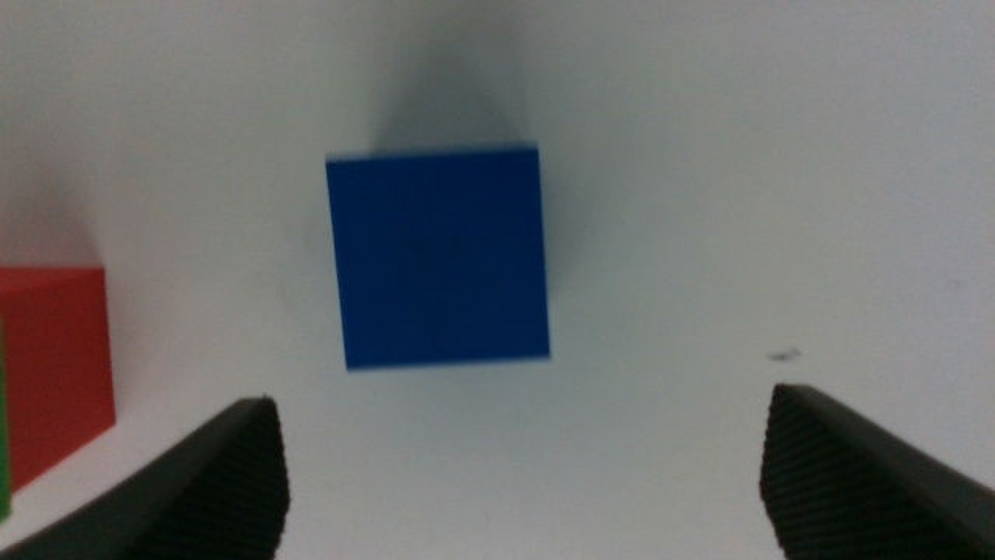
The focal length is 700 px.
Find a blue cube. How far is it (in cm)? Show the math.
Location: (437, 212)
Edge pixels: (337, 264), (543, 251)
Apparent size = √((543 − 337)² + (264 − 251)²) = 206 px
Physical size ≈ 4.9 cm
Depth = focal length × physical size / apparent size = 700 × 4.9 / 206 = 16.7 cm
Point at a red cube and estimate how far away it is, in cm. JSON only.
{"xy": [53, 297], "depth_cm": 18.8}
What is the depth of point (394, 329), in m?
0.17
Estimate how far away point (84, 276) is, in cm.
19.9
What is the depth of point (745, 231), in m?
0.21
